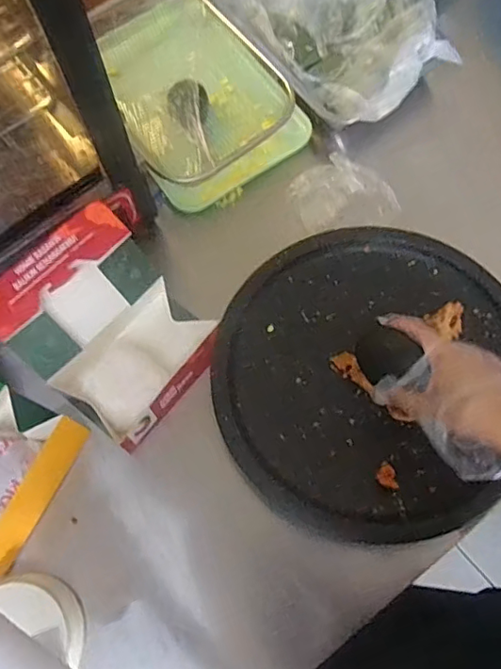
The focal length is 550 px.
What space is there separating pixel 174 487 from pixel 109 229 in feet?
1.01

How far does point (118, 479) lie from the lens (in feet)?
2.06

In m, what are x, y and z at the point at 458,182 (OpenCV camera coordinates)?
(0.466, -0.339, 1.250)

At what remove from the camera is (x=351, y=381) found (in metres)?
0.60

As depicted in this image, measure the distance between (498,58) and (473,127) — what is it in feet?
0.44

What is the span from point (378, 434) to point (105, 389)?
29.9 cm

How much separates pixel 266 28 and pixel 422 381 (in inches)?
21.08

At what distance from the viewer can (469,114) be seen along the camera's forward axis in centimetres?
116.6

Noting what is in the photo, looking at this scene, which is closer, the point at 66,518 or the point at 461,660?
the point at 461,660

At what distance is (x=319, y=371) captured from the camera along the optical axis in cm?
61.0

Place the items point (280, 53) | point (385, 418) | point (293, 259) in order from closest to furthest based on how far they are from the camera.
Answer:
point (385, 418) → point (293, 259) → point (280, 53)

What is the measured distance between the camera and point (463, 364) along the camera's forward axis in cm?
50.0

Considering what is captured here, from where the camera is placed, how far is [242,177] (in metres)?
0.74

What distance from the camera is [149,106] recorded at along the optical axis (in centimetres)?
71.2

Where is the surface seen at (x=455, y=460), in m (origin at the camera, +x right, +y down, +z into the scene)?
(0.186, 0.115, 0.491)

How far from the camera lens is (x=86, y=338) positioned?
60.3 centimetres

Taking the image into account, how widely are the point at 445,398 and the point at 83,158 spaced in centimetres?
44.7

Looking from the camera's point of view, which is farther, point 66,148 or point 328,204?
point 328,204

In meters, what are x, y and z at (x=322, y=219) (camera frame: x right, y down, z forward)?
(0.091, -0.144, 0.698)

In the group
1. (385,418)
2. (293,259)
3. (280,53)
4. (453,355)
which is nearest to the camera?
(453,355)

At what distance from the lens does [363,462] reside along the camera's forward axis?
563 mm

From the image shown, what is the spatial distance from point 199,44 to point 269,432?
55.0cm
